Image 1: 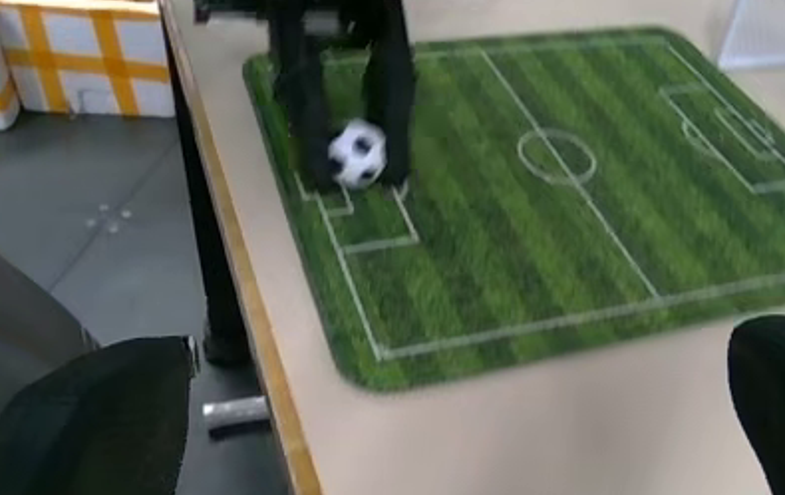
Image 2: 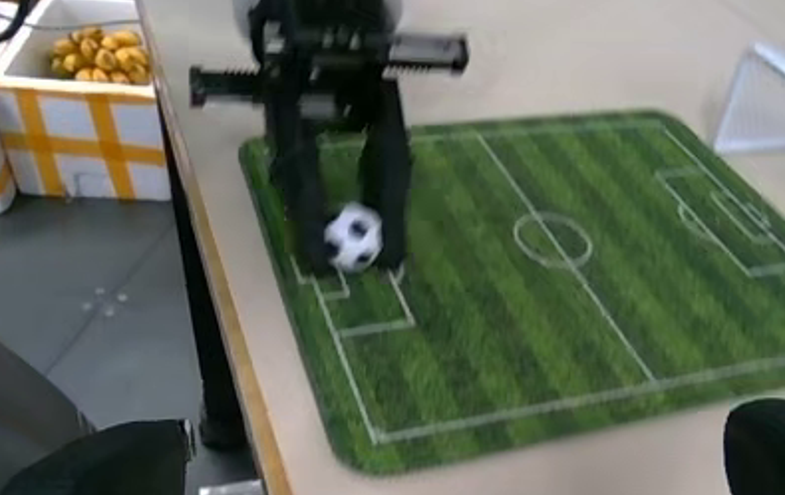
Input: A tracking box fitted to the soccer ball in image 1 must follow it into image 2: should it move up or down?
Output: down
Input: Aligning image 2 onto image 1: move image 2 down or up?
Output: up
